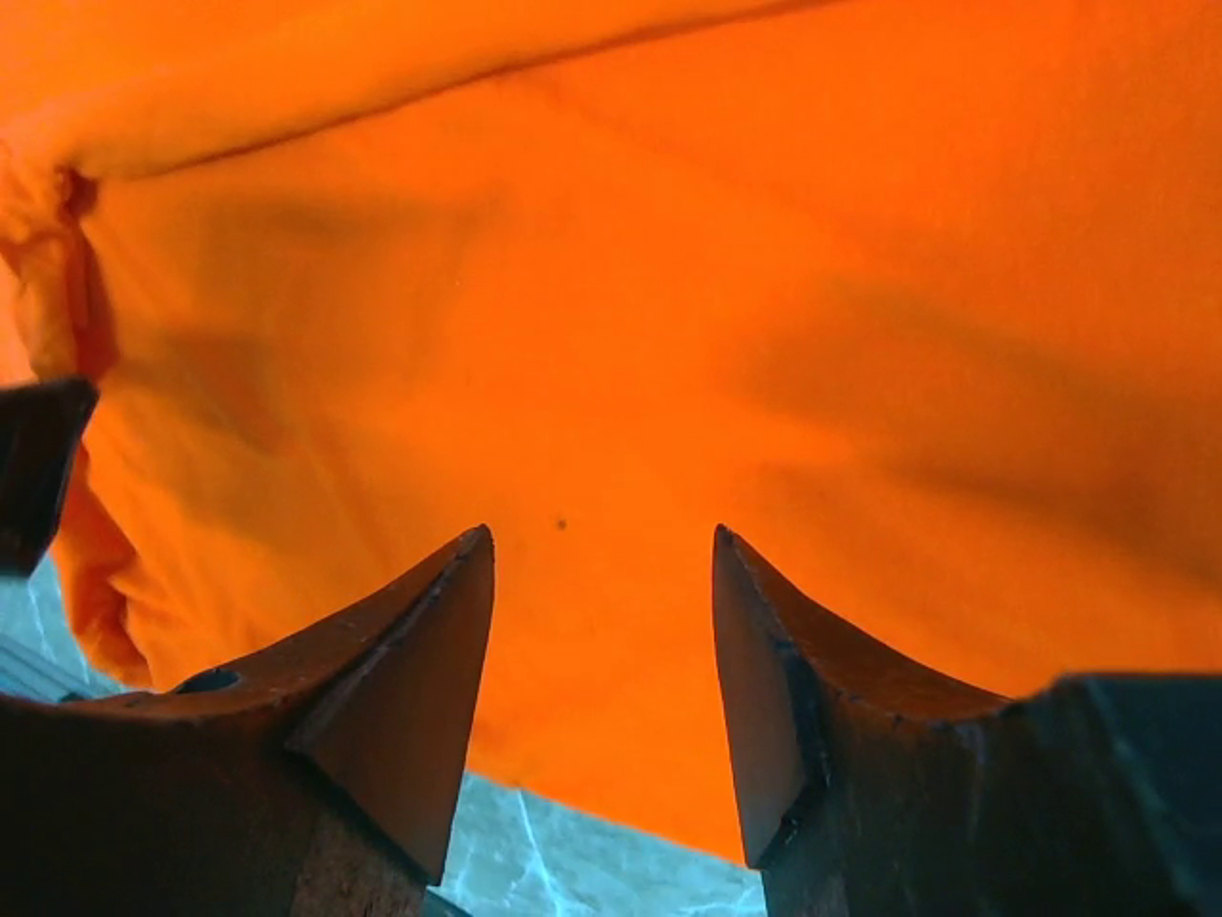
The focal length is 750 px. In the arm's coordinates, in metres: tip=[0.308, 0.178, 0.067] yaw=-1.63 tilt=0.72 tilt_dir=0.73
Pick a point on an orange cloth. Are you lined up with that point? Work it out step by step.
Orange cloth: at (846, 281)
Going straight down, the gripper lands at: (719, 459)
Offset right in the picture ≈ 0.028 m
Offset up in the picture ≈ 0.047 m
Picture right, in the arm's axes = (cos(yaw), sin(yaw)) = (cos(-1.63), sin(-1.63)) = (-0.059, -0.998)
Picture up, in the arm's axes = (-sin(yaw), cos(yaw)) = (0.998, -0.059)
Move = offset right * picture right + offset up * picture up = 0.028 * (-0.059, -0.998) + 0.047 * (0.998, -0.059) = (0.045, -0.031) m
Goal = tip + move = (0.308, 0.178) + (0.045, -0.031) = (0.353, 0.147) m
Distance to move = sqrt(0.045^2 + (-0.031)^2) = 0.055 m
Lined up (within 0.02 m)? 0.055 >= 0.02, so no
